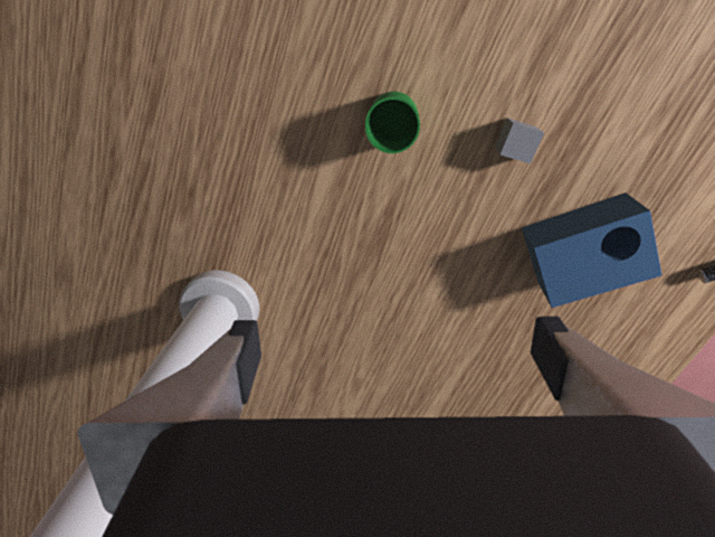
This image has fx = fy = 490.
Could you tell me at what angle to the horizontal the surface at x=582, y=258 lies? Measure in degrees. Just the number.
0
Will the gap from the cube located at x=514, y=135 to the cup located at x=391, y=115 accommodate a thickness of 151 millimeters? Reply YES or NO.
NO.
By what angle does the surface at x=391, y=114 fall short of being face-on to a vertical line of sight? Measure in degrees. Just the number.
0
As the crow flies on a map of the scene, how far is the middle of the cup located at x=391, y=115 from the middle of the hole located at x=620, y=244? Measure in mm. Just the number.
237
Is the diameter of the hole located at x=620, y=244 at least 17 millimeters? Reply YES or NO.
YES.
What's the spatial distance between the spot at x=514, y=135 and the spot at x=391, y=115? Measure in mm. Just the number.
115
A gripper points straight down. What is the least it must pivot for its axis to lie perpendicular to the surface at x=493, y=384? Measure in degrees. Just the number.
0
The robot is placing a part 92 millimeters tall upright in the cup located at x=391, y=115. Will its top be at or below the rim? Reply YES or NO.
NO.
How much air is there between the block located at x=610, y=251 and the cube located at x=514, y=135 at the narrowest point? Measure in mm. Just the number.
71
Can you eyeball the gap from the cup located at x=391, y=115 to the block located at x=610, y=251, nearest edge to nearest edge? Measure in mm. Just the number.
151
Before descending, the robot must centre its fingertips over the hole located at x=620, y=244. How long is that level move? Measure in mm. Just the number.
225
